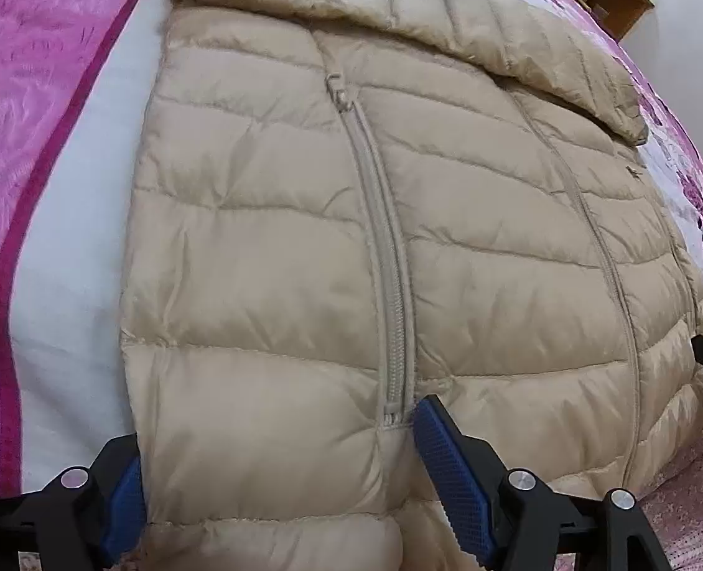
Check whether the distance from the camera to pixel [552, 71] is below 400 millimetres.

Yes.

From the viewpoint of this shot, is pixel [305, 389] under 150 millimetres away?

Yes.

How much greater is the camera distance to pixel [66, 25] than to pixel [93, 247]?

49 millimetres.

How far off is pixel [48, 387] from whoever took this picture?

89 millimetres.

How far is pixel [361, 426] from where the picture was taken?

103 millimetres.

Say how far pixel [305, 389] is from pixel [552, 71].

322 millimetres.

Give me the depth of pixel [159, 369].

90 millimetres.

